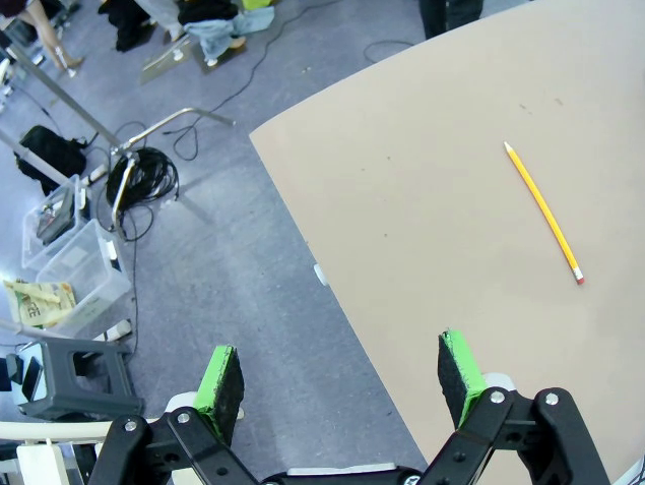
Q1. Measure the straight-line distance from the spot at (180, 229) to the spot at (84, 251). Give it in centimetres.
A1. ~54.3 cm.

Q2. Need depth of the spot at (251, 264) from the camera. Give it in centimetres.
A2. ~139.2 cm.

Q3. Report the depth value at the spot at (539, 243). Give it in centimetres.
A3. ~33.8 cm.

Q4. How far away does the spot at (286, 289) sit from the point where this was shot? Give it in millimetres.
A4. ~1322 mm.

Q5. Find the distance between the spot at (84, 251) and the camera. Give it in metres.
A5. ~1.539 m.

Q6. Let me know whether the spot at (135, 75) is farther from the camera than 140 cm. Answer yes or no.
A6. Yes.

